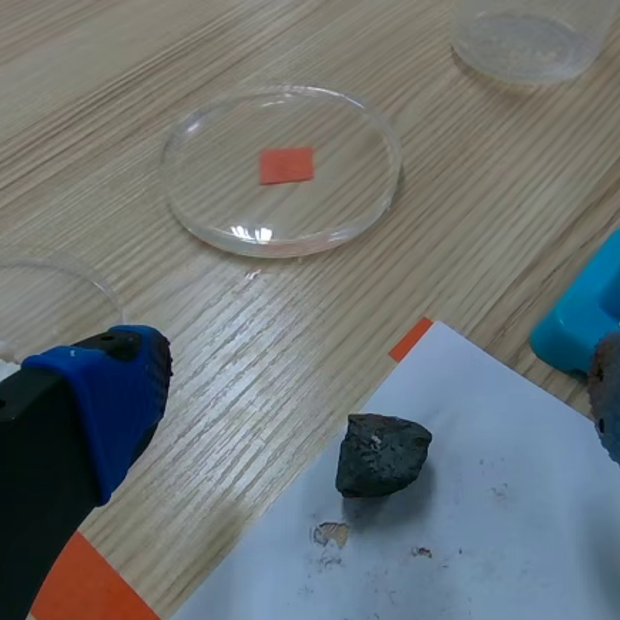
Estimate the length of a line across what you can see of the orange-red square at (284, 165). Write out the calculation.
Actual size ~ 2.1 cm
Opposite edges: (259, 167), (312, 164)
Size in pixels = sqrt((312 - 259)**2 + (167 - 164)**2) = 53 px
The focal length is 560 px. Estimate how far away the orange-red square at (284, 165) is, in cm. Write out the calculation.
Distance from the camera = focal length * actual size / size in pixels = 560 * 2.1 / 53 = 22.2 cm
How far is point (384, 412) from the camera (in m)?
0.163
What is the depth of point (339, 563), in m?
0.141
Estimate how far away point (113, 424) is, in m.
0.094
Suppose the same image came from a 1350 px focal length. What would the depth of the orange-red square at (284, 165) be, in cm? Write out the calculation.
Distance from the camera = focal length * actual size / size in pixels = 1350 * 2.1 / 53 = 53.5 cm
